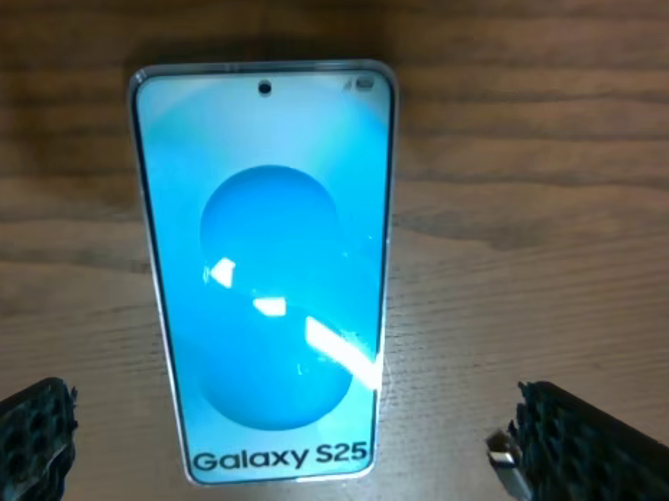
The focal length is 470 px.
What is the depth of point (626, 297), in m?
0.167
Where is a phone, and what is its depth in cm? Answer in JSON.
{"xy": [266, 135], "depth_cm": 12.5}
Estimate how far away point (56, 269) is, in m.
0.141
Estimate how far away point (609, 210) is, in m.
0.152
